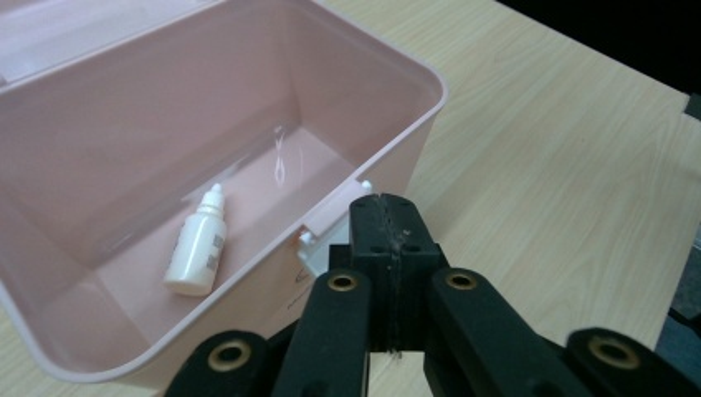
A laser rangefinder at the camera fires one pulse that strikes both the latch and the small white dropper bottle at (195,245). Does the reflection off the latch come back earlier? Yes.
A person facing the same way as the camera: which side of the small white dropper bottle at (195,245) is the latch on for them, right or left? Right.
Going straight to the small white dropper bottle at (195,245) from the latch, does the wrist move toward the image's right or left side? Left.
